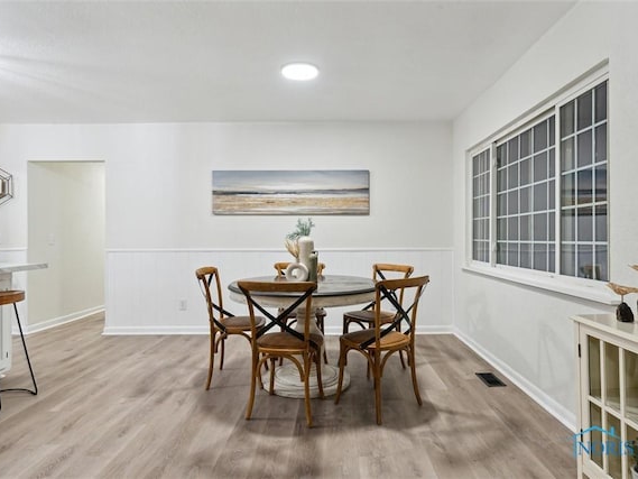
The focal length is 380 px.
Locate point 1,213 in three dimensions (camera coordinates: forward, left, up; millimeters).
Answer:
(4727, 3775, 308)

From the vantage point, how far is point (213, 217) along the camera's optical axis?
464cm

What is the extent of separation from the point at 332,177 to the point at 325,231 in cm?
64

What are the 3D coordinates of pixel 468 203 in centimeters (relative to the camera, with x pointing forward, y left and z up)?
(413, -163, 39)

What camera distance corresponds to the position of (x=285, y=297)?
2322 mm

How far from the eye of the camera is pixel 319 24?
2.43m

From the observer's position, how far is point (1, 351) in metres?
3.07

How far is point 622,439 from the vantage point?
1361mm

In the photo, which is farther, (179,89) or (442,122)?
(442,122)

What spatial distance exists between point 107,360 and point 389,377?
2.58 m

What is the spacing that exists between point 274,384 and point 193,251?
235 cm

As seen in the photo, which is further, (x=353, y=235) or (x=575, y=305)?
(x=353, y=235)

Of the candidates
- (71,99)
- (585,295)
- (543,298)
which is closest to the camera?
(585,295)

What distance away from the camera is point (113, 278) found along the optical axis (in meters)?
4.66

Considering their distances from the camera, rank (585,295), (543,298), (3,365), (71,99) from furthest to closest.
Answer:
(71,99) → (3,365) → (543,298) → (585,295)

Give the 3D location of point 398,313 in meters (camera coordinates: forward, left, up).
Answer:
(2.59, -0.54, -0.50)

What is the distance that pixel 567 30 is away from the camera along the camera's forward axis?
224 centimetres

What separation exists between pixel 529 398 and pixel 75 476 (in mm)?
2711

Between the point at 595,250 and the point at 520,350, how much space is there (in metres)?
1.03

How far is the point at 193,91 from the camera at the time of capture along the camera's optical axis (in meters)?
3.62

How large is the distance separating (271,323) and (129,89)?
2675mm

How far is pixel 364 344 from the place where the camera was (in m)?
2.39

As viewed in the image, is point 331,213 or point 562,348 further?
point 331,213
